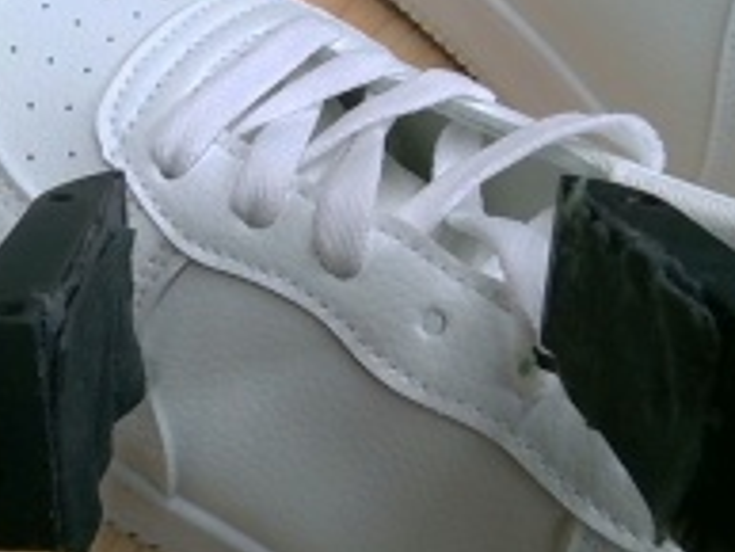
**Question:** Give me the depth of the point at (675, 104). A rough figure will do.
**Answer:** It's about 23 centimetres away.

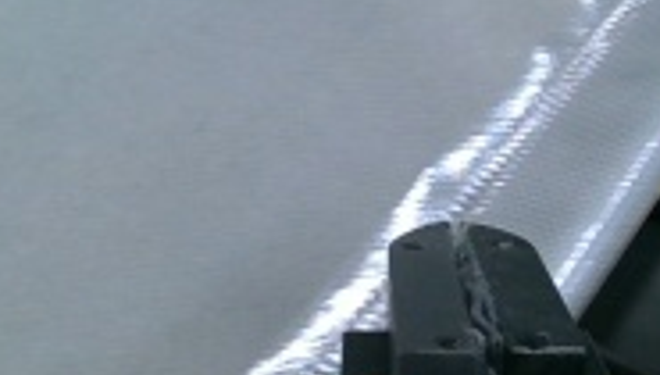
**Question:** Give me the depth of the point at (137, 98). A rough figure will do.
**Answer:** It's about 17 centimetres away.

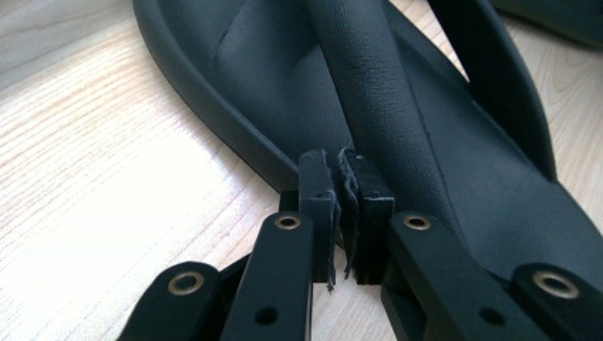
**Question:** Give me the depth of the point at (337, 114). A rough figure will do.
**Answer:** It's about 14 centimetres away.

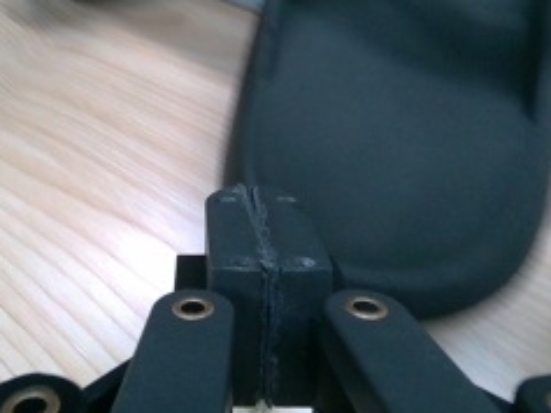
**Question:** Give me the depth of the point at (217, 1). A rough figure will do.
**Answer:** It's about 24 centimetres away.

